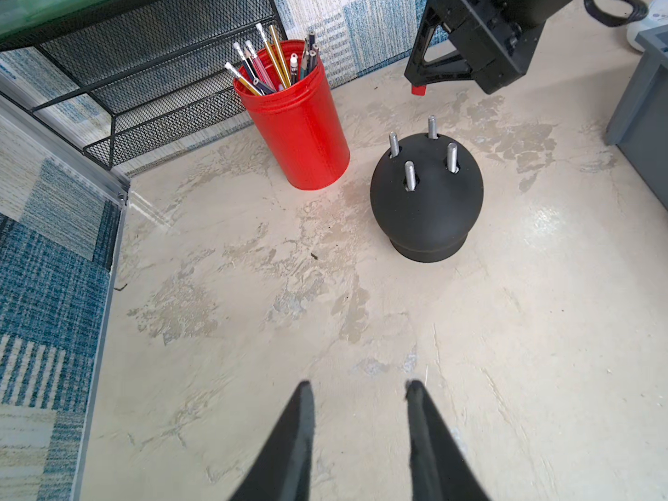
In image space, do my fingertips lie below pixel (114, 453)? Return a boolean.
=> False
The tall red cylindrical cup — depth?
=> 357 millimeters
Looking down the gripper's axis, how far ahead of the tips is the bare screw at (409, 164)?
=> 193 millimeters
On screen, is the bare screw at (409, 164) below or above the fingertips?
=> Above
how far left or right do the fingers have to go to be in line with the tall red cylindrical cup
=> Left: 77 millimeters
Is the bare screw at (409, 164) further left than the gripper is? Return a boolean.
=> False
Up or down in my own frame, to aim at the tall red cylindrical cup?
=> Up
